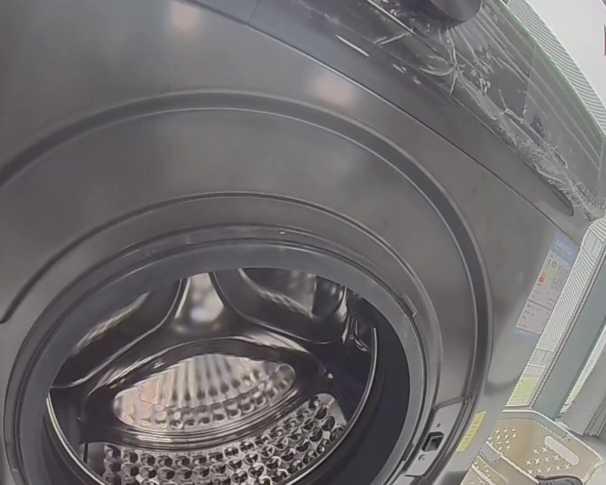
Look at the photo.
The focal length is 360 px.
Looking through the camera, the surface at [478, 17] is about 8 inches away.
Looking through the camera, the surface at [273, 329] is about 22 inches away.
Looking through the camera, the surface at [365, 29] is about 7 inches away.
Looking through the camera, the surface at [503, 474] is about 20 inches away.
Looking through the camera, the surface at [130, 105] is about 7 inches away.
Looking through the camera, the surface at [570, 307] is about 60 inches away.
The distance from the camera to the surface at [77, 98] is 6 inches.
